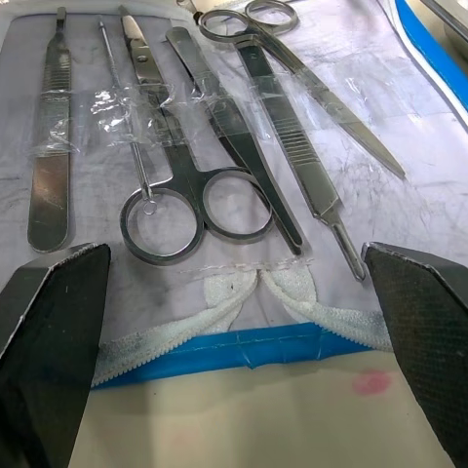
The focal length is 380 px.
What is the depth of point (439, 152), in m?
0.122
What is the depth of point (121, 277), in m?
0.098
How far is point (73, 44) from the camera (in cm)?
15.8
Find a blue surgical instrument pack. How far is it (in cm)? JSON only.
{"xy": [206, 209], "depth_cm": 10.8}
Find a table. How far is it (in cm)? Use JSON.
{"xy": [274, 410], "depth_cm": 8.1}
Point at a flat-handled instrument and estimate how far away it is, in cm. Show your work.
Position in the image: (51, 146)
Edges: (35, 129), (71, 130)
Apparent size = sqrt((71 - 35)^2 + (130 - 129)^2) = 36 px
Actual size: about 1.1 cm
Distance from the camera = focal length * actual size / apparent size = 380 * 1.1 / 36 = 11.6 cm
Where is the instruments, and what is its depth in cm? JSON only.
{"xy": [175, 150], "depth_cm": 12.1}
